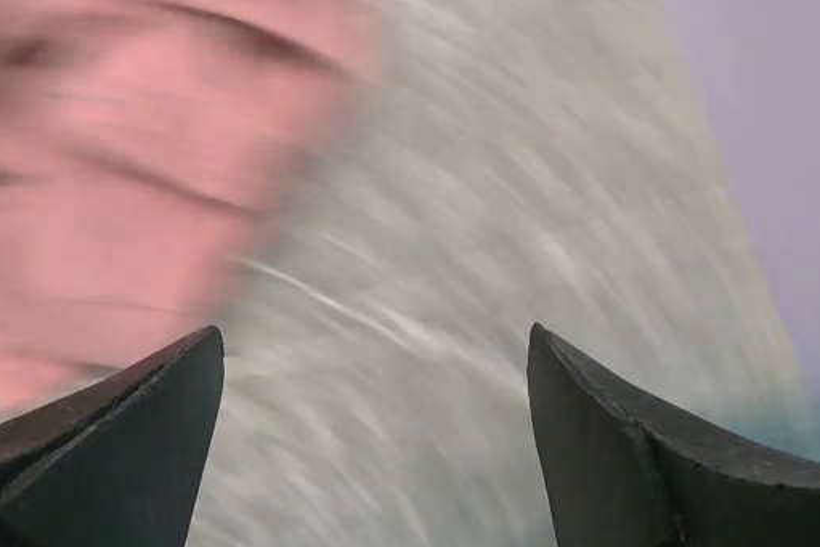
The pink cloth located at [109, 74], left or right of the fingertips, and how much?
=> 0.12 metres left
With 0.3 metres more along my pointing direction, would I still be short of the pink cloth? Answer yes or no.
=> No
